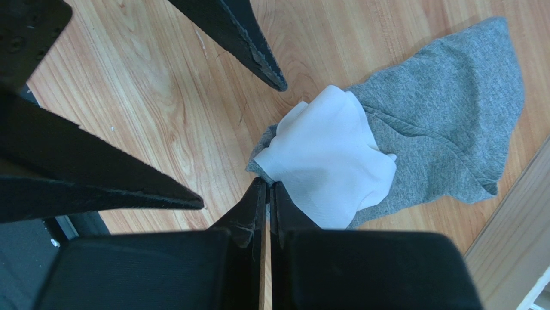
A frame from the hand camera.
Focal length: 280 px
In the comparison between the spot at pixel <16, 73> and the divided tray at pixel <516, 258>, the closer to the camera is the spot at pixel <16, 73>.
The underwear at pixel <445, 110> is at a depth of 17.7 centimeters.
The range from the camera to the spot at pixel <214, 199> is 20.1 centimeters.
